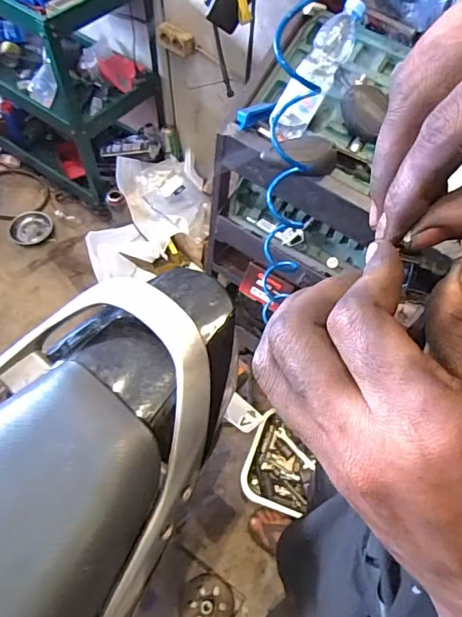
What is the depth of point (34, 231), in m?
1.644
